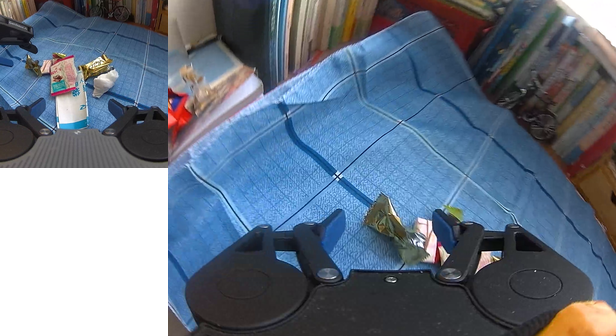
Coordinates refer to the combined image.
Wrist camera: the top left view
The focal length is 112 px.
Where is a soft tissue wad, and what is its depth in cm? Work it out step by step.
Position in the image: (104, 82)
Endpoints: (93, 91), (117, 71)
Size in pixels = sqrt((117 - 93)**2 + (91 - 71)**2) = 31 px
True size ~ 5.7 cm
Depth = focal length * true size / size in pixels = 112 * 5.7 / 31 = 20.6 cm
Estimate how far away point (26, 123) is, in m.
0.065
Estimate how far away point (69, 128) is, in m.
0.168
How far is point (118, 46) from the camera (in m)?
0.290
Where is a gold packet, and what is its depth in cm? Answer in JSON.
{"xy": [95, 66], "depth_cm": 22.5}
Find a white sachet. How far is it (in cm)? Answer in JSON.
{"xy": [71, 109], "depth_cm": 18.9}
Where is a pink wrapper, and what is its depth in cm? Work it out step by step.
Position in the image: (63, 74)
Endpoints: (50, 78), (76, 73)
Size in pixels = sqrt((76 - 50)**2 + (78 - 73)**2) = 26 px
True size ~ 5.6 cm
Depth = focal length * true size / size in pixels = 112 * 5.6 / 26 = 24.1 cm
